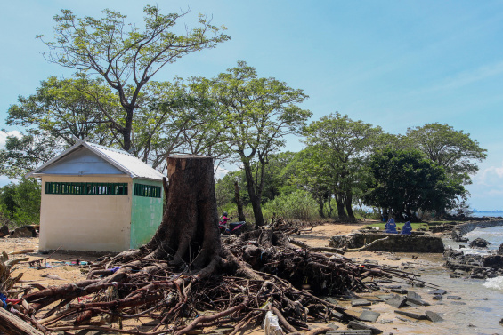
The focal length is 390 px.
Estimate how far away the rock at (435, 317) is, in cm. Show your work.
Opposite edges: (425, 313), (443, 320)
Actual size: about 38.9 cm
Size in pixels = sqrt((443 - 425)^2 + (320 - 313)^2) = 19 px
Distance = focal length * actual size / size in pixels = 390 * 38.9 / 19 = 798.5 cm
